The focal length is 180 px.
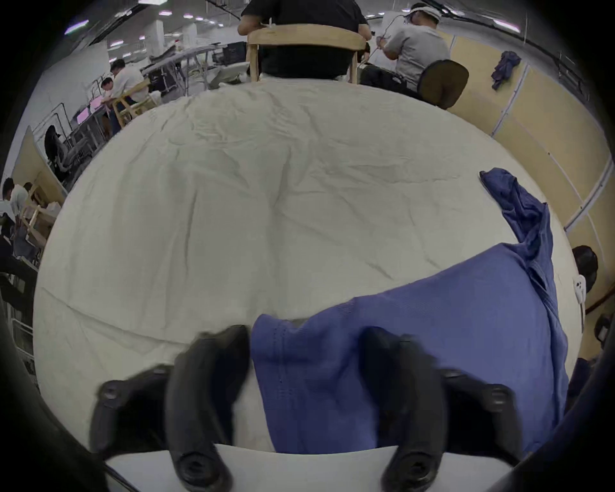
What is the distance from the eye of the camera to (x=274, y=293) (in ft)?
0.394

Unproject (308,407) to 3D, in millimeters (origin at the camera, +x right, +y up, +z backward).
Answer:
(1, -112, -95)

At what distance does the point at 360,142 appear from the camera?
0.221 metres

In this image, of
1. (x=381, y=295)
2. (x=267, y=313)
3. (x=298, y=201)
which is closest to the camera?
(x=267, y=313)

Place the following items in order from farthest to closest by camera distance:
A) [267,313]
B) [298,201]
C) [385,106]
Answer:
1. [385,106]
2. [298,201]
3. [267,313]

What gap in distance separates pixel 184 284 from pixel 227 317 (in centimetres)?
4.6

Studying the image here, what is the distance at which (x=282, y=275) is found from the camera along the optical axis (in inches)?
4.99

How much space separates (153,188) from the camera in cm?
16.4

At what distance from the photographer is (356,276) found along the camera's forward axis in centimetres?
12.9

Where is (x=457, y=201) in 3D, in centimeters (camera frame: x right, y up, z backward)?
(19.6, 6.0, -18.2)

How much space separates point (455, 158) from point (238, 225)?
1.260 ft

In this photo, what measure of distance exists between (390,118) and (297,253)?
14.14 inches

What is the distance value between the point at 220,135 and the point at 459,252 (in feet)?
1.118

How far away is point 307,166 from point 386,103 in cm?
39.8

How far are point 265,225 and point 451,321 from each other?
193mm

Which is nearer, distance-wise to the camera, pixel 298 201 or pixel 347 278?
pixel 347 278

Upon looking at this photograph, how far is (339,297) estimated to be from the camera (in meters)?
0.121

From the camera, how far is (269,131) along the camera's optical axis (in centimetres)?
22.1

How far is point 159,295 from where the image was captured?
111mm

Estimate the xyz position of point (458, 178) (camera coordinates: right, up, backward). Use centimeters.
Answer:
(23.9, 11.0, -21.1)

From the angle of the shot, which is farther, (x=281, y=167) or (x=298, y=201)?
(x=281, y=167)

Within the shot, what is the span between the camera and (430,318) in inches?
5.17

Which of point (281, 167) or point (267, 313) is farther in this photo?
point (281, 167)
